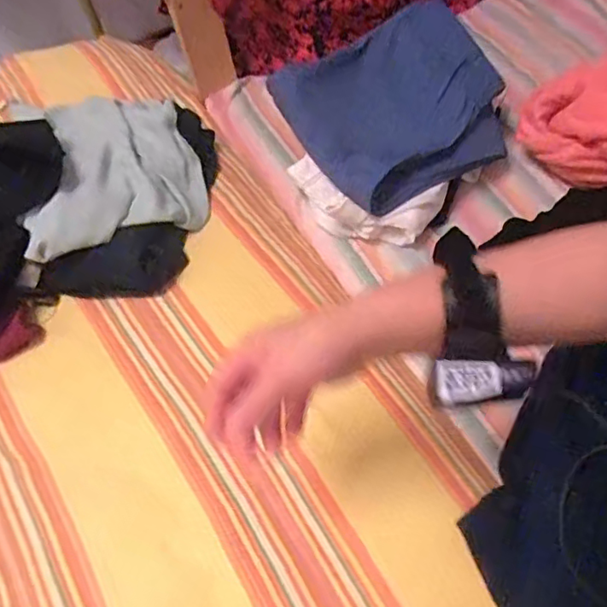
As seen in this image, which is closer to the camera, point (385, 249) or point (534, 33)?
point (385, 249)

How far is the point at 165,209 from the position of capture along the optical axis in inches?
29.73

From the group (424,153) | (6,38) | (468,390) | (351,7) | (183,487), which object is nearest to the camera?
(468,390)

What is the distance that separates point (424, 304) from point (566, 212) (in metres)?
0.49

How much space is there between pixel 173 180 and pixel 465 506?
548 millimetres

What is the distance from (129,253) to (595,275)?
0.55m

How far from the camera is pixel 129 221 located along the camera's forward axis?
735 millimetres

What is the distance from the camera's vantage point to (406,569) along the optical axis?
504mm

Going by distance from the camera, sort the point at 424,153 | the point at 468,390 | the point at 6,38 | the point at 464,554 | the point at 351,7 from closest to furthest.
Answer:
the point at 468,390 < the point at 464,554 < the point at 424,153 < the point at 351,7 < the point at 6,38

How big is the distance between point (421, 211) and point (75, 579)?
1.859 feet

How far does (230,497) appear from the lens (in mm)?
560

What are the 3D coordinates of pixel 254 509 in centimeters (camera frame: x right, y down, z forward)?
(-4.7, 20.4, 54.9)

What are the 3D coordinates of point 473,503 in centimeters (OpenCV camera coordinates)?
(17.2, 20.2, 54.1)

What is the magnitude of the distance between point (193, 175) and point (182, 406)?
0.33 metres

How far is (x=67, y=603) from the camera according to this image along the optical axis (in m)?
0.53

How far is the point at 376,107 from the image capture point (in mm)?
770

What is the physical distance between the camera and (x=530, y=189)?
0.81 metres

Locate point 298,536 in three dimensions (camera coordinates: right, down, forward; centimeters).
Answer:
(-0.4, 22.5, 52.9)

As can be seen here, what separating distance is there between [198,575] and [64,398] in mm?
263

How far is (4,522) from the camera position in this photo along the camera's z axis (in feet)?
1.91

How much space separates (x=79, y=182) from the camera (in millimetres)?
737

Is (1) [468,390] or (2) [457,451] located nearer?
(1) [468,390]

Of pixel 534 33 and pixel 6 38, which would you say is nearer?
pixel 534 33
